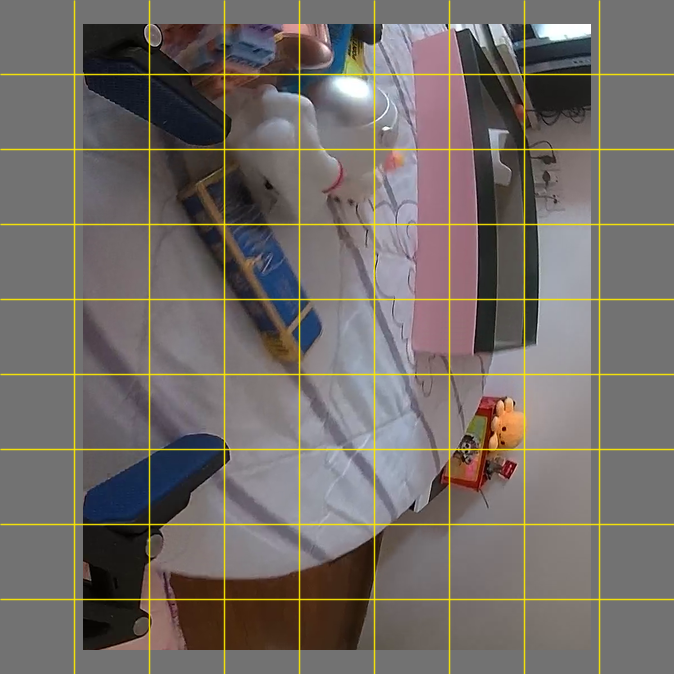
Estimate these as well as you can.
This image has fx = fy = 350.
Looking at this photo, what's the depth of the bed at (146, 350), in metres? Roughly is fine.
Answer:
0.10
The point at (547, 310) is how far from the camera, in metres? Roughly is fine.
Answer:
1.13
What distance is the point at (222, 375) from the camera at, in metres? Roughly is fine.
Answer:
0.12
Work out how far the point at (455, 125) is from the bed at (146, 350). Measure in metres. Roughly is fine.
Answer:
0.25
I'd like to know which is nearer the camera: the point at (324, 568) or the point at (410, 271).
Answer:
point at (410, 271)
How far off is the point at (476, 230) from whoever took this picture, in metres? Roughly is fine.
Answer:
0.21
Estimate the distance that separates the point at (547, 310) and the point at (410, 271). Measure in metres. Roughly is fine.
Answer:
1.17
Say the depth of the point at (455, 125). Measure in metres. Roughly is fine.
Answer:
0.21
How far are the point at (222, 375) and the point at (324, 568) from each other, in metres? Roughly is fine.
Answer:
1.67
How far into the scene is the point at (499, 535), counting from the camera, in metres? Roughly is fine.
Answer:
1.22
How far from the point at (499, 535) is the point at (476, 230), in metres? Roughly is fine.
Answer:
1.52
